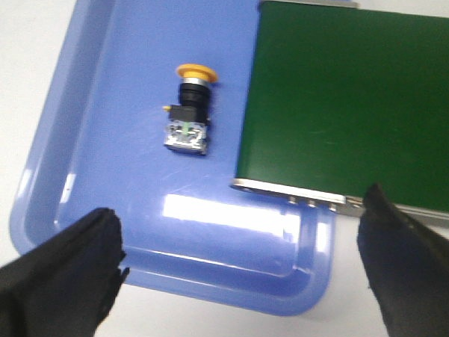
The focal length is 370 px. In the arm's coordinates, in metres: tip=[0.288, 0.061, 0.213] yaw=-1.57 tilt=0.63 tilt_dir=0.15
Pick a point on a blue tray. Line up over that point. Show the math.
Blue tray: pixel (90, 131)
Where the gripper would land: (256, 249)
Error right in the image ≈ -0.158 m
Error up in the image ≈ 0.101 m
Image right, in the arm's axes = (cos(yaw), sin(yaw)) = (cos(-1.57), sin(-1.57)) = (0.001, -1.000)
Image up, in the arm's axes = (-sin(yaw), cos(yaw)) = (1.000, 0.001)
Move = error right × image right + error up × image up = -0.158 × (0.001, -1.000) + 0.101 × (1.000, 0.001) = (0.101, 0.158) m
Target = tip + move = (0.288, 0.061) + (0.101, 0.158) = (0.389, 0.219) m
Distance to move = √(0.101² + 0.158²) = 0.188 m
Lined up already (within 0.02 m)? 0.188 ≥ 0.02, so no
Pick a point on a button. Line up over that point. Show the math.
Button: pixel (190, 109)
Where the gripper would land: (256, 249)
Error right in the image ≈ -0.058 m
Error up in the image ≈ 0.114 m
Image right, in the arm's axes = (cos(yaw), sin(yaw)) = (cos(-1.57), sin(-1.57)) = (0.001, -1.000)
Image up, in the arm's axes = (-sin(yaw), cos(yaw)) = (1.000, 0.001)
Move = error right × image right + error up × image up = -0.058 × (0.001, -1.000) + 0.114 × (1.000, 0.001) = (0.114, 0.058) m
Target = tip + move = (0.288, 0.061) + (0.114, 0.058) = (0.402, 0.119) m
Distance to move = √(0.114² + 0.058²) = 0.128 m
Lined up already (within 0.02 m)? 0.128 ≥ 0.02, so no
